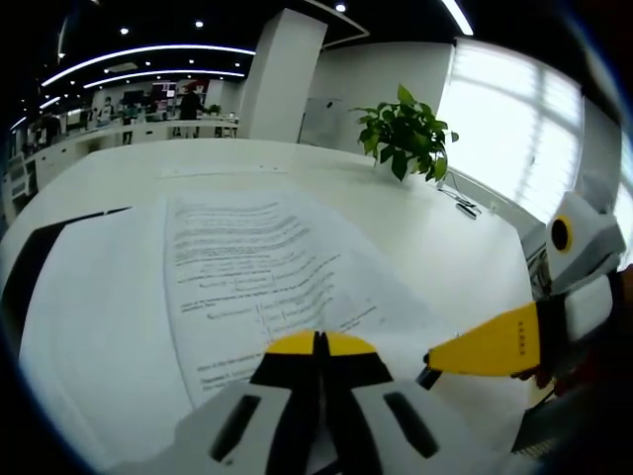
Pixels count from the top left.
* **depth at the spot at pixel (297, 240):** 20.6cm
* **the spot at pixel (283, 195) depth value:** 30.7cm
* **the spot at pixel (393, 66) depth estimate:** 200.1cm
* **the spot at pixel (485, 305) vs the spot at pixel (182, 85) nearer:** the spot at pixel (485, 305)
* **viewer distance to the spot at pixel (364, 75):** 236.1cm
